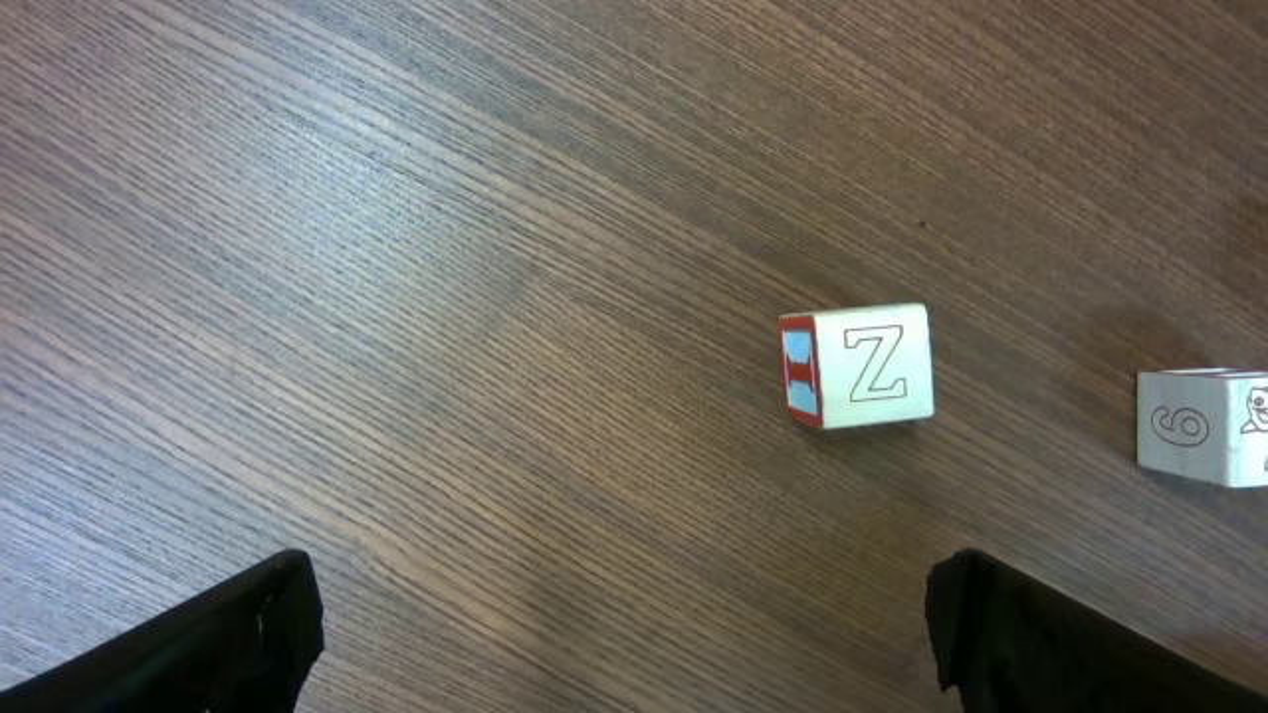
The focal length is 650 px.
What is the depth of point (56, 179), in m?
0.17
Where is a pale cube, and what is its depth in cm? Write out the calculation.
Position in the image: (856, 349)
Opposite edges: (785, 373), (929, 360)
Apparent span = √((929 - 785)² + (373 - 360)²) = 145 px
Physical span ≈ 3.7 cm
Depth = focal length × physical span / apparent span = 650 × 3.7 / 145 = 16.6 cm
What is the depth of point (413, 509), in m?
0.18
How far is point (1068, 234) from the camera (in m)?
0.20
